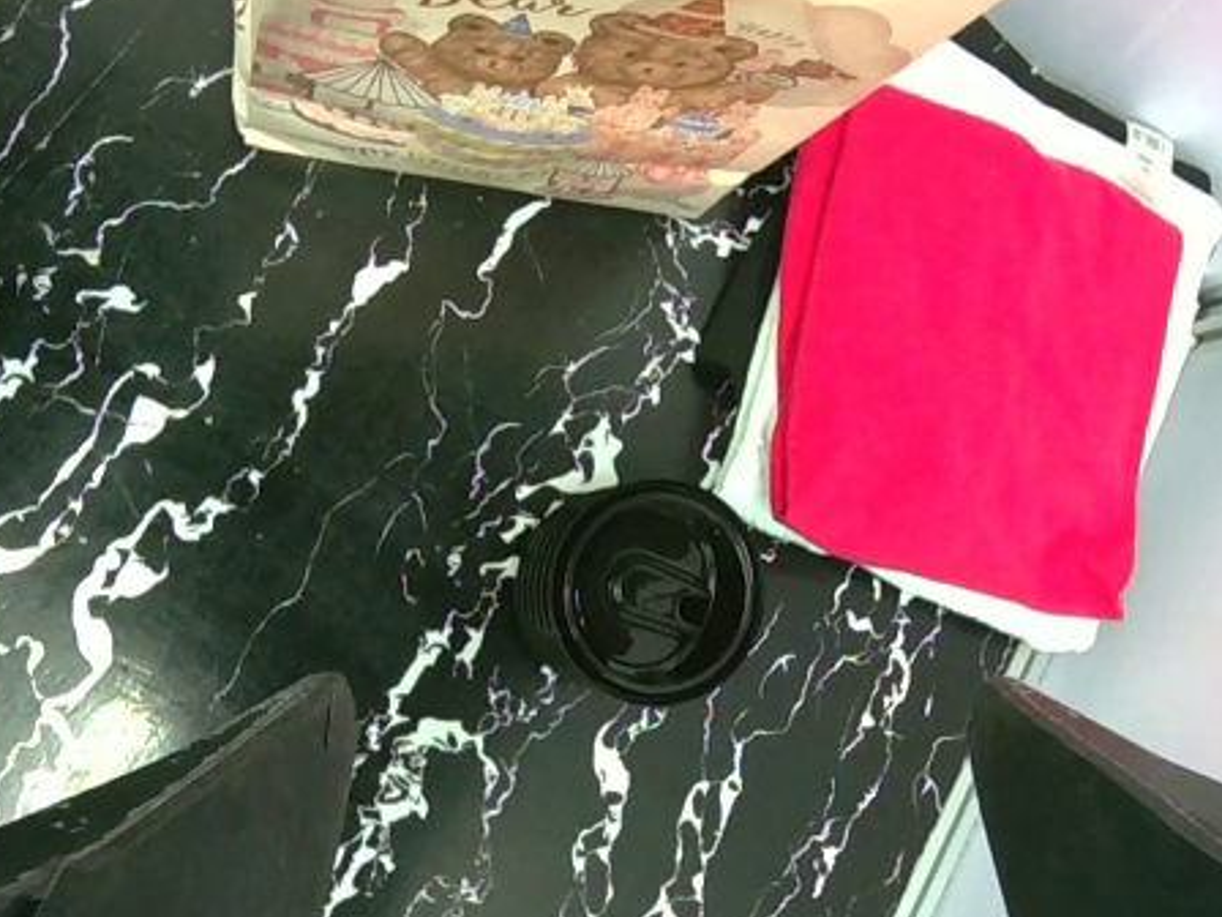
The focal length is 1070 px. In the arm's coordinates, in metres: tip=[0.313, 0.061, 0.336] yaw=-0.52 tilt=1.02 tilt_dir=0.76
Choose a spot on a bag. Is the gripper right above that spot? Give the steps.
Bag: at (615, 47)
Where the gripper would land: (339, 668)
Error right in the picture ≈ 0.064 m
Error up in the picture ≈ 0.207 m
Picture right, in the arm's axes = (cos(yaw), sin(yaw)) = (cos(-0.52), sin(-0.52)) = (0.868, -0.497)
Picture up, in the arm's axes = (-sin(yaw), cos(yaw)) = (0.497, 0.868)
Move = error right × picture right + error up × picture up = 0.064 × (0.868, -0.497) + 0.207 × (0.497, 0.868) = (0.158, 0.148) m
New position = tip + move = (0.313, 0.061) + (0.158, 0.148) = (0.471, 0.209) m
Distance to move = √(0.158² + 0.148²) = 0.216 m
Lined up (within 0.02 m)? 0.216 ≥ 0.02, so no
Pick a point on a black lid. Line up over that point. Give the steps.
Black lid: at (656, 560)
Where the gripper would land: (339, 668)
Error right in the picture ≈ 0.115 m
Error up in the picture ≈ 0.043 m
Picture right, in the arm's axes = (cos(yaw), sin(yaw)) = (cos(-0.52), sin(-0.52)) = (0.868, -0.497)
Picture up, in the arm's axes = (-sin(yaw), cos(yaw)) = (0.497, 0.868)
Move = error right × picture right + error up × picture up = 0.115 × (0.868, -0.497) + 0.043 × (0.497, 0.868) = (0.121, -0.020) m
New position = tip + move = (0.313, 0.061) + (0.121, -0.020) = (0.434, 0.041) m
Distance to move = √(0.121² + (-0.020)²) = 0.123 m
Lined up already (within 0.02 m)? 0.123 ≥ 0.02, so no
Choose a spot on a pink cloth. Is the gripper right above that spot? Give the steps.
Pink cloth: at (977, 285)
Where the gripper would land: (339, 668)
Error right in the picture ≈ 0.287 m
Error up in the picture ≈ 0.183 m
Picture right, in the arm's axes = (cos(yaw), sin(yaw)) = (cos(-0.52), sin(-0.52)) = (0.868, -0.497)
Picture up, in the arm's axes = (-sin(yaw), cos(yaw)) = (0.497, 0.868)
Move = error right × picture right + error up × picture up = 0.287 × (0.868, -0.497) + 0.183 × (0.497, 0.868) = (0.340, 0.016) m
New position = tip + move = (0.313, 0.061) + (0.340, 0.016) = (0.653, 0.077) m
Distance to move = √(0.340² + 0.016²) = 0.340 m
Lined up (within 0.02 m)? 0.340 ≥ 0.02, so no
